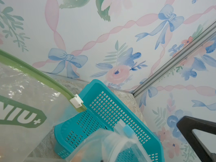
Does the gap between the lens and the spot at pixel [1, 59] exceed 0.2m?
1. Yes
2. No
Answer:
2. No
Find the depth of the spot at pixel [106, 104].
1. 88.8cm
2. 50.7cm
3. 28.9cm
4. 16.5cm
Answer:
2. 50.7cm
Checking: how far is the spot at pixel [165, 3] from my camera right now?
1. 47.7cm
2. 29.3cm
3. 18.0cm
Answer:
1. 47.7cm
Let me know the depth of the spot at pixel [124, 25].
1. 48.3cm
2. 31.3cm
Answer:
1. 48.3cm
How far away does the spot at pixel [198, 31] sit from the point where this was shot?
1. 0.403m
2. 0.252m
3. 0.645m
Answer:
3. 0.645m
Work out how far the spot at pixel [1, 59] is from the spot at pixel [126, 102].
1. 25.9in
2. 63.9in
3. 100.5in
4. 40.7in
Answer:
1. 25.9in
